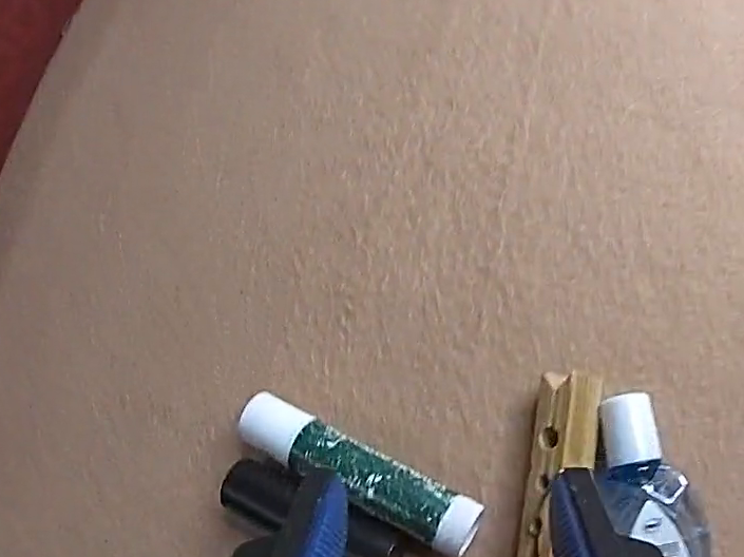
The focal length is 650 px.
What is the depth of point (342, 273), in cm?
19.0
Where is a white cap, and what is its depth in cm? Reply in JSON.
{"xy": [627, 416], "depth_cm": 15.2}
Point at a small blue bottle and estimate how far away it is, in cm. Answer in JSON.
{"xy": [650, 497], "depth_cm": 14.4}
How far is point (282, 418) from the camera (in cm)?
17.0
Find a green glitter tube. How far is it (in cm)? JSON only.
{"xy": [386, 487], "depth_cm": 15.9}
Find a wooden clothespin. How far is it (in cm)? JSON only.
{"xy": [568, 402], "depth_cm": 15.4}
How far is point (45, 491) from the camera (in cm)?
19.8
